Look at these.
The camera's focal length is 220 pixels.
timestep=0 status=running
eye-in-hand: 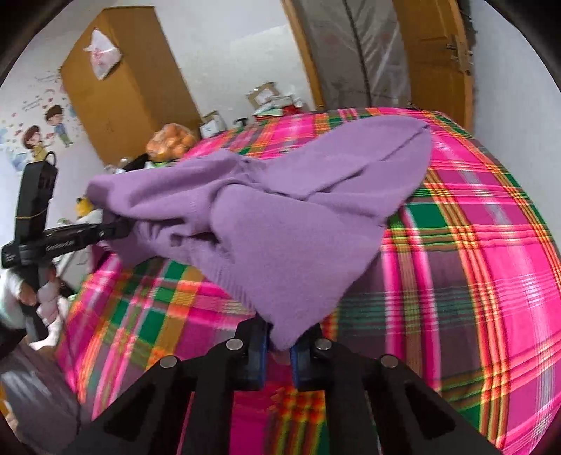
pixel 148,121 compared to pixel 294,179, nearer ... pixel 294,179
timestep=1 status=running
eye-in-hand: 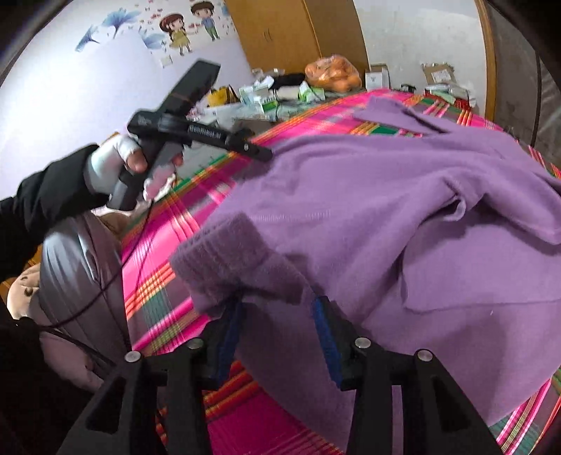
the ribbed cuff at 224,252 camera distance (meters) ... 0.120
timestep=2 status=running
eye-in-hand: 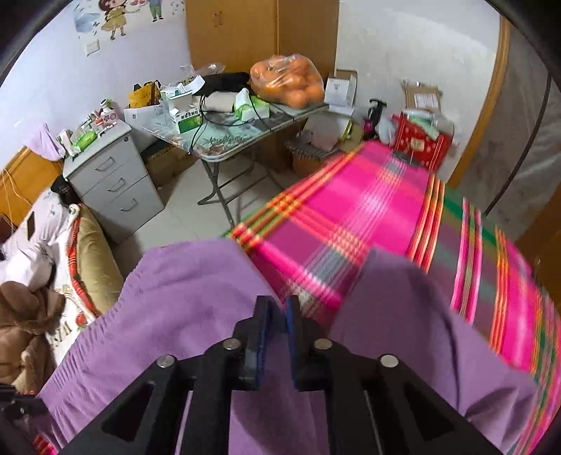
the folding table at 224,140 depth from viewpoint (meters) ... 0.543
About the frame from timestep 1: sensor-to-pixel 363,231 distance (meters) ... 0.148
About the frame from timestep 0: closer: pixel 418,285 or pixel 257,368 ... pixel 257,368
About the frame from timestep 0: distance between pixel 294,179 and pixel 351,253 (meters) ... 0.122
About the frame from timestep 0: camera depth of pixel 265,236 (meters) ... 0.140
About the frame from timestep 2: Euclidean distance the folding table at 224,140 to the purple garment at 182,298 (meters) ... 0.535
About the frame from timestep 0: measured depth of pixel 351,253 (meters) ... 0.146
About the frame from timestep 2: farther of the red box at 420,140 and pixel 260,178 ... pixel 260,178
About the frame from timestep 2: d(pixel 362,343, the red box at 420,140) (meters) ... 1.095
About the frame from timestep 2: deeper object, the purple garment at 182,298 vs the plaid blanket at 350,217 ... plaid blanket
